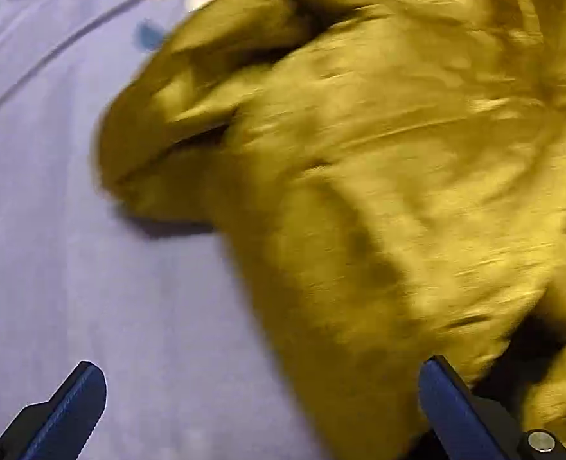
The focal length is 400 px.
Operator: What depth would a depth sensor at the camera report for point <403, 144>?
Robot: 0.171 m.
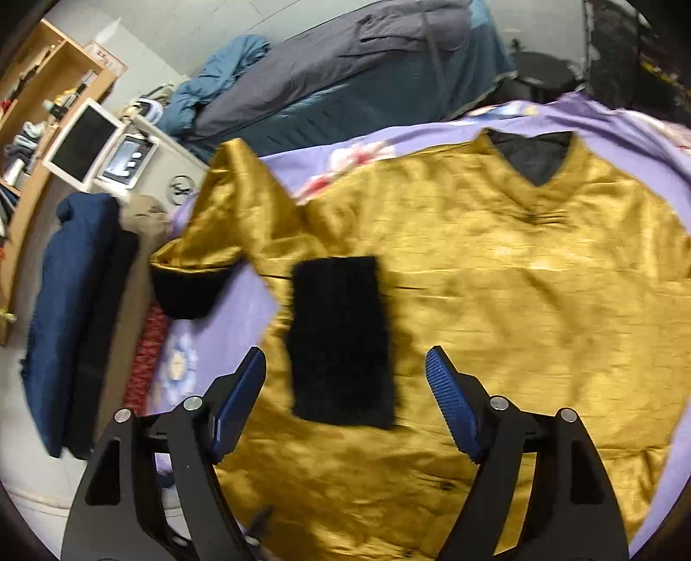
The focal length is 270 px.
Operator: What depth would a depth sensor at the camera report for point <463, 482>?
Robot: 0.159 m.
